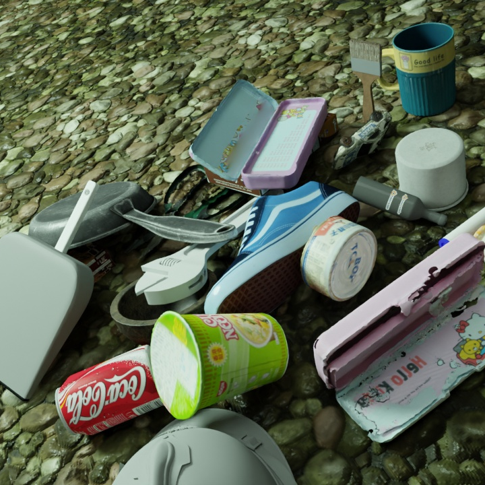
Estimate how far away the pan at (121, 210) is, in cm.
80.7
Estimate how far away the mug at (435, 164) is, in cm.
76.3
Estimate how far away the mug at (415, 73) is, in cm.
89.3
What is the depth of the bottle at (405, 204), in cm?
73.6
